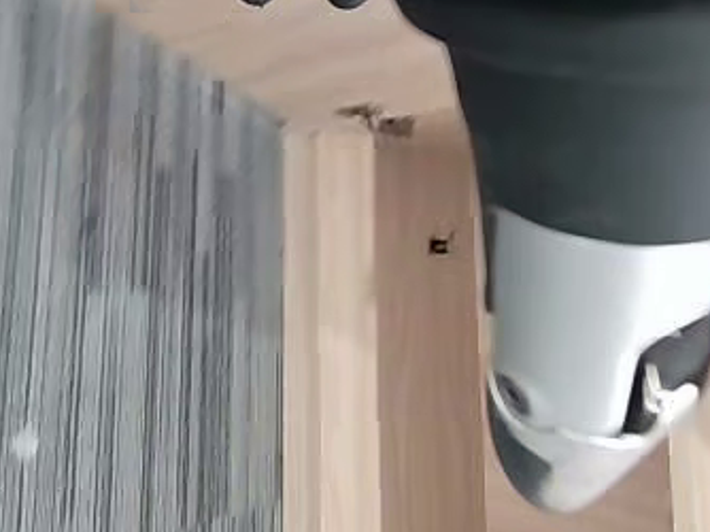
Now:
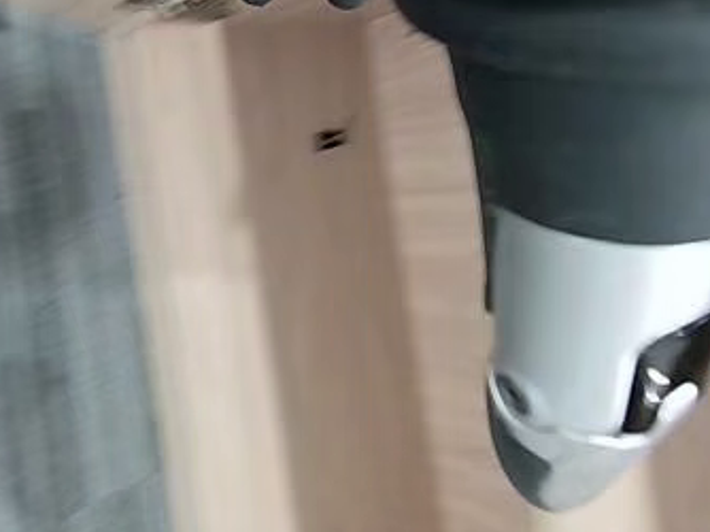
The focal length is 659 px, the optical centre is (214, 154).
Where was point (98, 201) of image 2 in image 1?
[266, 256]
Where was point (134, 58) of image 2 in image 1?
[311, 150]
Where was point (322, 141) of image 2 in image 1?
[434, 246]
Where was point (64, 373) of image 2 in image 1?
[224, 394]
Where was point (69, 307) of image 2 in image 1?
[235, 339]
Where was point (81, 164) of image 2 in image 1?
[259, 224]
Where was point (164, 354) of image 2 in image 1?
[303, 394]
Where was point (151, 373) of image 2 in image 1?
[285, 410]
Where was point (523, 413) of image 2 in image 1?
on the gripper
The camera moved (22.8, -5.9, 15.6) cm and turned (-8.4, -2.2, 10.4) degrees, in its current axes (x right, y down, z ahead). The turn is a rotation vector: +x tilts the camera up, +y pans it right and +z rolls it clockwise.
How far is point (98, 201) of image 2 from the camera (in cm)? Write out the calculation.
Match in image 1: (266, 256)
Lens distortion: small
Without the rotation = (266, 256) rotated by (8.4, 2.2, -10.4) degrees = (300, 146)
Shift in x = 300 - 98 = 202 px
Pixels from centre = 300 - 214 = 86 px
Depth = (focal length × move right - pixels from centre × move ahead) / shift = (659 × 22.8 - 86 × 15.6) / 202 = (15025.2 - 1341.6) / 202 = 13683.6 / 202 = 67.7 cm
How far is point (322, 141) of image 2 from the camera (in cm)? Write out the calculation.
Match in image 1: (434, 246)
Lens distortion: small
Without the rotation = (434, 246) rotated by (8.4, 2.2, -10.4) degrees = (466, 106)
Shift in x = 466 - 322 = 144 px
Pixels from centre = 466 - 214 = 252 px
Depth = (focal length × move right - pixels from centre × move ahead) / shift = (659 × 22.8 - 252 × 15.6) / 144 = (15025.2 - 3931.2) / 144 = 11094 / 144 = 77.0 cm
